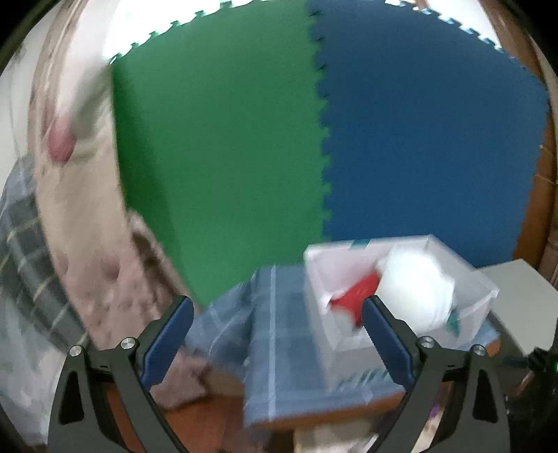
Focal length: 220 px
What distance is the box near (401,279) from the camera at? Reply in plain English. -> Its depth is about 270 mm.
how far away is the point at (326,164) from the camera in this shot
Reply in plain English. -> It's 509 mm away.
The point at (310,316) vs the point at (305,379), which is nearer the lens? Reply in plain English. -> The point at (305,379) is closer to the camera.
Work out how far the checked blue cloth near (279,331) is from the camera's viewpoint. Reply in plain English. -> About 345 mm from the camera.
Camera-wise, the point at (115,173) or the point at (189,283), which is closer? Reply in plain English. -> Looks like the point at (115,173).
